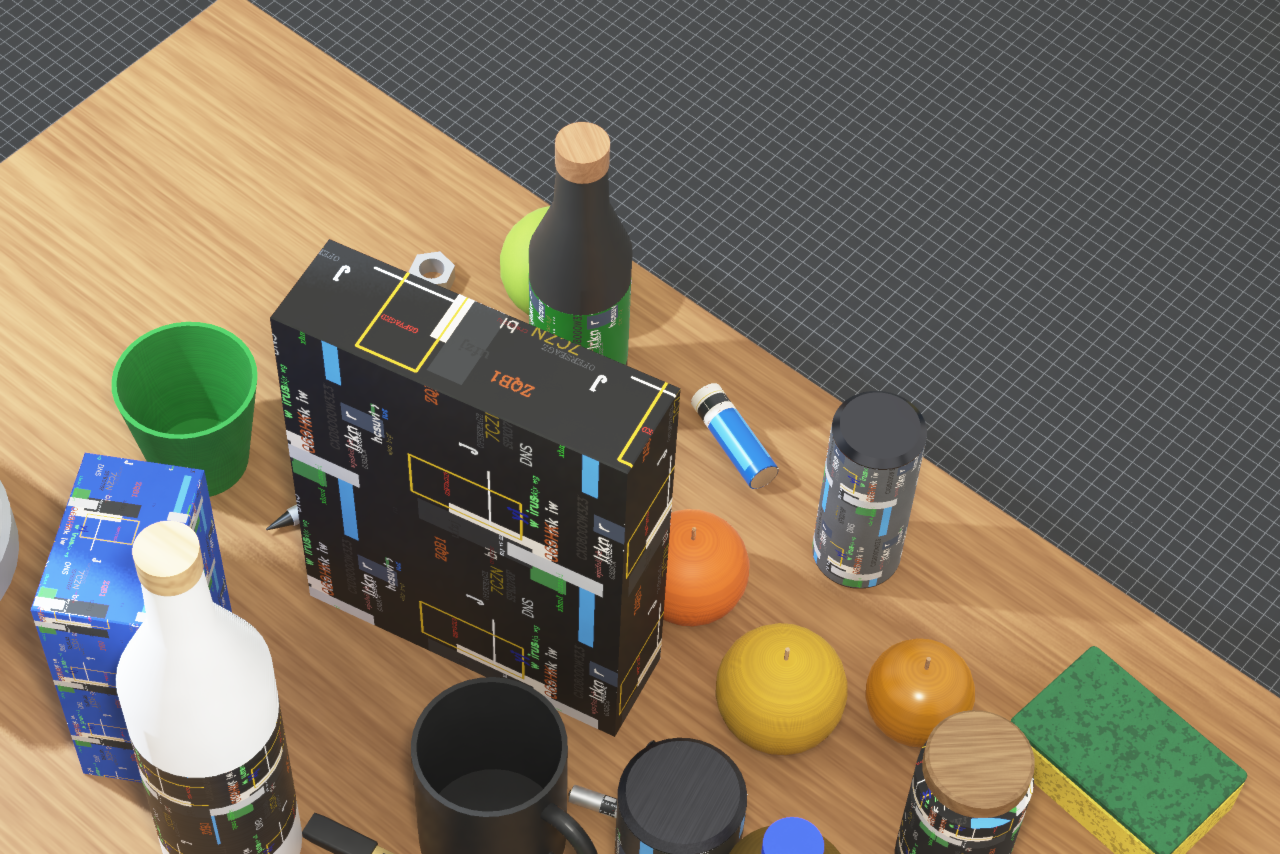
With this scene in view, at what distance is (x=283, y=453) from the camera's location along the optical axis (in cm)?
154.3

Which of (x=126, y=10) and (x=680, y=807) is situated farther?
(x=126, y=10)

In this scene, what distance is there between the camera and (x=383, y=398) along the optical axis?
1274 millimetres

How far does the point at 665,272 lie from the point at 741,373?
0.923 metres

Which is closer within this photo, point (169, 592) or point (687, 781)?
point (169, 592)

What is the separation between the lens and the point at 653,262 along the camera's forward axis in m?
2.510

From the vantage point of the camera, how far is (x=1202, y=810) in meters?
1.380

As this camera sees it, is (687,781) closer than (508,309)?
Yes

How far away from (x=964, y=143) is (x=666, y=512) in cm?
136.3

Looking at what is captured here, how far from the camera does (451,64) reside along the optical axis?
8.707ft

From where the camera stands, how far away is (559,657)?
139.6cm

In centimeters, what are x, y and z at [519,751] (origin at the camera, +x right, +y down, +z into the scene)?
(-6.6, 17.9, 139.7)

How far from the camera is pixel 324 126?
1.696 metres

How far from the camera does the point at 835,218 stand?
2.550 m

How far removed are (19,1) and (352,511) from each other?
1.484 m

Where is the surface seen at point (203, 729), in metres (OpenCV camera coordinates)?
(-0.209, 0.145, 1.218)

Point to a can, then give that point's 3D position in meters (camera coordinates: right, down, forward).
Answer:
(868, 488), at (0.127, 0.034, 1.409)

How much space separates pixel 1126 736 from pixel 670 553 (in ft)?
0.897

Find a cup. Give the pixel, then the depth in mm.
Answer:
(190,399), 1539 mm
